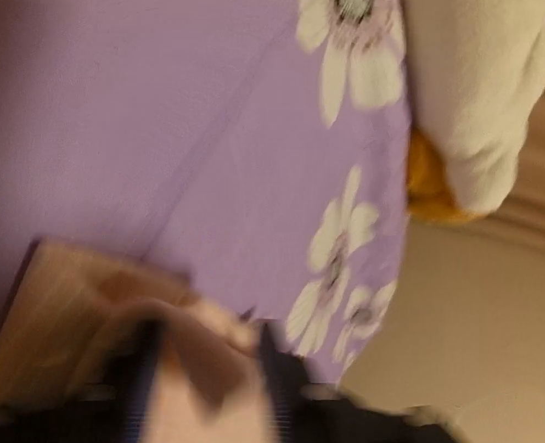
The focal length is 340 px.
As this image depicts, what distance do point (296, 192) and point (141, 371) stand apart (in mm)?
184

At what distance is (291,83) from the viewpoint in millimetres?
202

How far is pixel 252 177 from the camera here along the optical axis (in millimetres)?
179

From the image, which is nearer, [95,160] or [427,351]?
[95,160]

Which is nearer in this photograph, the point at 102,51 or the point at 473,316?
the point at 102,51

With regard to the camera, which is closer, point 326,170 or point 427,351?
point 326,170

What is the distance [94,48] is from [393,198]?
44.3 centimetres

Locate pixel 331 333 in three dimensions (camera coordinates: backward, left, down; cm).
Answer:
(-52.5, -10.0, 17.9)

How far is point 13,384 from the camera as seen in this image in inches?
2.47

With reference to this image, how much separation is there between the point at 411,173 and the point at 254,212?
0.351 metres

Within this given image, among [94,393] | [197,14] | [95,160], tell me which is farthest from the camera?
[197,14]

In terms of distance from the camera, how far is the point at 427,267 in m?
1.431

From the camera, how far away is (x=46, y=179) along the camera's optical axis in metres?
0.074

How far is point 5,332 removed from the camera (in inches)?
2.53

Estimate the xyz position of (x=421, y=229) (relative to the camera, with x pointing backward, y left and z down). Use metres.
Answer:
(-1.567, -0.742, 0.028)

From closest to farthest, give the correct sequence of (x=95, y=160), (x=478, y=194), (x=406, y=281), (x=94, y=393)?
(x=94, y=393) < (x=95, y=160) < (x=478, y=194) < (x=406, y=281)

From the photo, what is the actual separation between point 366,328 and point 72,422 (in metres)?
0.762

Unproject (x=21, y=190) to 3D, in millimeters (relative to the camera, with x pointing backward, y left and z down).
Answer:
(-67, 62, -9)

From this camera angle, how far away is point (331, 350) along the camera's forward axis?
0.576m

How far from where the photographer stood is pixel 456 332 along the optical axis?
1208 millimetres

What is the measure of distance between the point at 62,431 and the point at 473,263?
1668mm

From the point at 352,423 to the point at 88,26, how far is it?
4.92 inches

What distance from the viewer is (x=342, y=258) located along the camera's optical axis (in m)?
0.451
